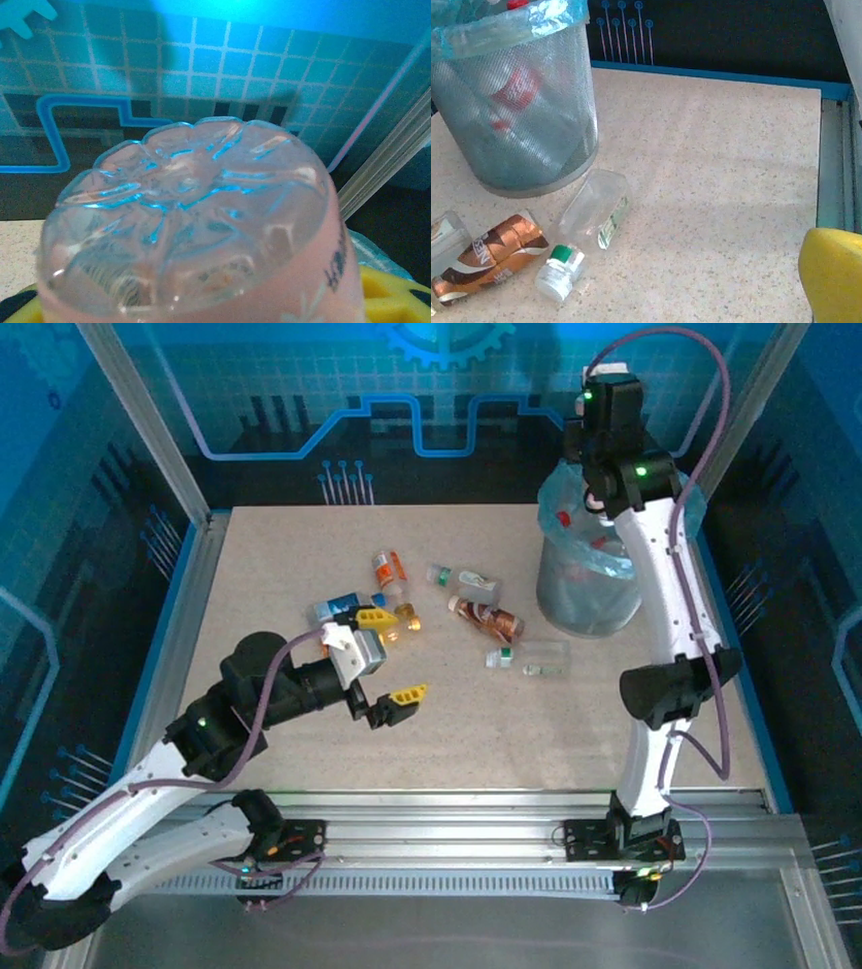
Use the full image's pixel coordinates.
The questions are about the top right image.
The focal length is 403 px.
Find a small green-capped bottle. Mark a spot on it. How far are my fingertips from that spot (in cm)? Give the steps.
Where the fingertips would meet: at (598, 249), depth: about 9.3 cm
Small green-capped bottle: at (557, 269), depth: about 44.1 cm
Ahead = object depth - fingertip depth = 44.1 - 9.3 = 34.8 cm
Right of the fingertips: about -4.0 cm
Down from the fingertips: about 15.1 cm
Straight-line distance = sqrt(ahead^2 + right^2 + down^2) = sqrt(34.8^2 + (-4.0)^2 + 15.1^2) = 38.1 cm
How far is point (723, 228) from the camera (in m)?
0.495
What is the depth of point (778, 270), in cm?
43.8
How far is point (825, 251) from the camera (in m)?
0.083
